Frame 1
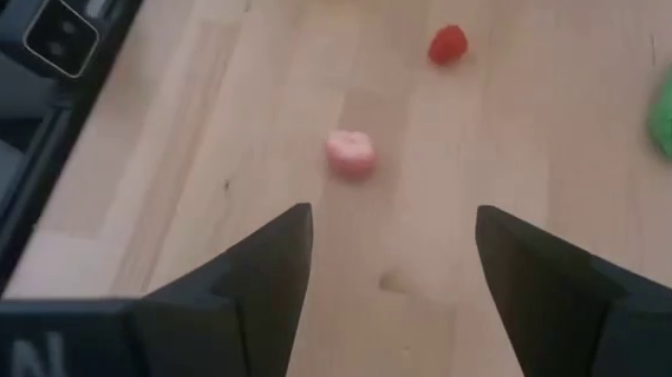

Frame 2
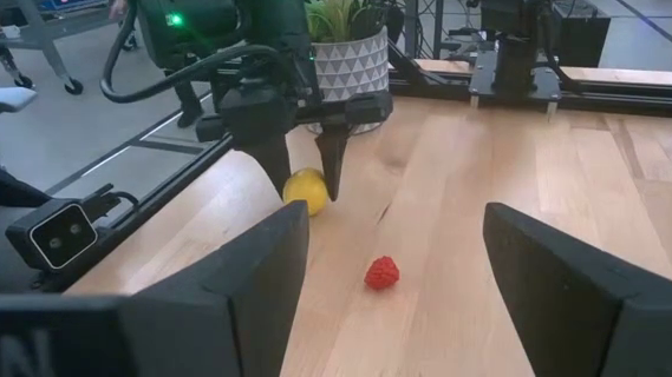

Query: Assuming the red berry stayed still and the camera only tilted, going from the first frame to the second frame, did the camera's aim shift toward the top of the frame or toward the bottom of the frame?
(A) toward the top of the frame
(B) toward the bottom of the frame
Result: (A)
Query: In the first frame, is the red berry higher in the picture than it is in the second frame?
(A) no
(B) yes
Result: (B)
